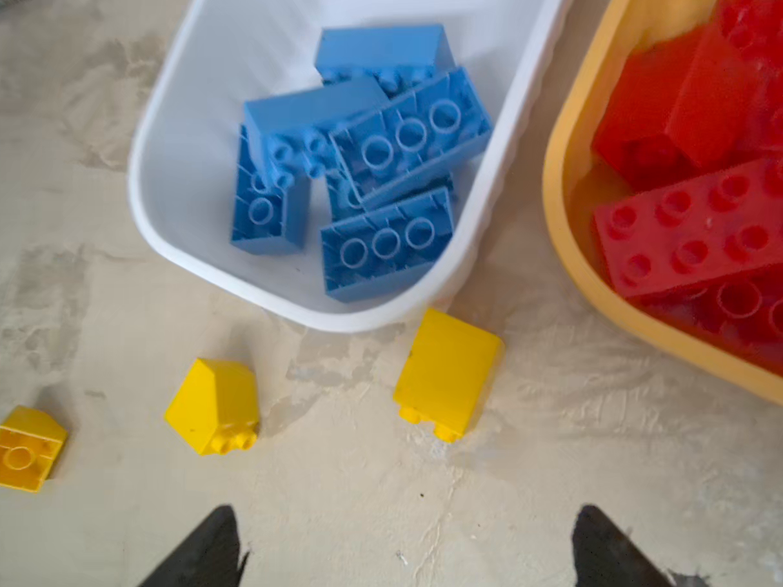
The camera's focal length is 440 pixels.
[request] will need to grip the yellow lego at <454, 354>, how wide is it
(in m) Answer in JSON.
[reply] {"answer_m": 0.033}
[request] The yellow brick at <28, 439> to the red lego at <682, 96>, how far, in m? Answer in JSON.
[reply] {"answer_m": 0.353}
